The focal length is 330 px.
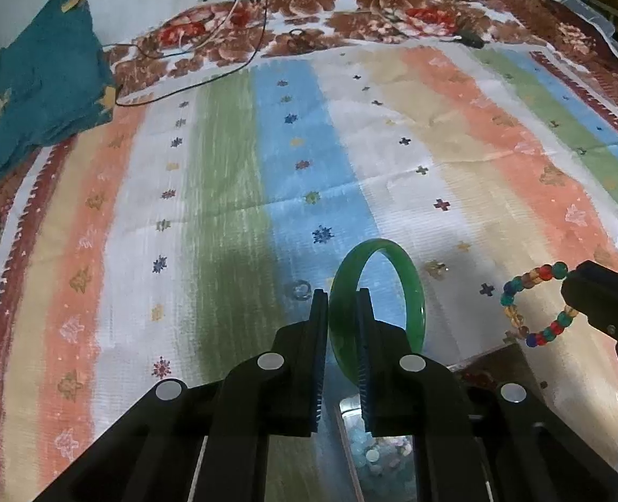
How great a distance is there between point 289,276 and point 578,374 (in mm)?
308

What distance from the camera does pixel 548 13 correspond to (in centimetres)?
64.4

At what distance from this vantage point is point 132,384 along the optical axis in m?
0.270

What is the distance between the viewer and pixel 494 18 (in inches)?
25.81

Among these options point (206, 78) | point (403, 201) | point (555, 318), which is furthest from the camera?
point (206, 78)

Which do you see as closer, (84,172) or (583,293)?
(583,293)

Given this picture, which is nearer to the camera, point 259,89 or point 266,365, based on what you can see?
point 266,365

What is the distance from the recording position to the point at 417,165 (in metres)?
0.393

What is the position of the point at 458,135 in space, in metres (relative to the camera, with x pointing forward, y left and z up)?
(0.423, -0.217, 0.167)

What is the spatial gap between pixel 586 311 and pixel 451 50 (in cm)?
71.2

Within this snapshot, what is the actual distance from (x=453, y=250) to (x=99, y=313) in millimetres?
400

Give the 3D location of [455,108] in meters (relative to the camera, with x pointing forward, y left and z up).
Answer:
(0.463, -0.238, 0.232)

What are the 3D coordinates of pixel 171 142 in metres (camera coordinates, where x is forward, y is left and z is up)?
(0.477, 0.225, 0.168)

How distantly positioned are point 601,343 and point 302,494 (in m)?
0.320

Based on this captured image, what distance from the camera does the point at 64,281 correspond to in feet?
1.139

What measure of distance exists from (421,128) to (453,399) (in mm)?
451

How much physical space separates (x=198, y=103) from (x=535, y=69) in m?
0.766

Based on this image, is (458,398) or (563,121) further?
(563,121)

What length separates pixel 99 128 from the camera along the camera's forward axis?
0.547m

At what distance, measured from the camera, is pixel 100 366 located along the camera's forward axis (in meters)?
0.282

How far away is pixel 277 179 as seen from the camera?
410mm

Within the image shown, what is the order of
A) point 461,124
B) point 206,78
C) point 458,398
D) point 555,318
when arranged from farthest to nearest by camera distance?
point 206,78 → point 461,124 → point 555,318 → point 458,398

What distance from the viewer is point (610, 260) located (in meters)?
0.283
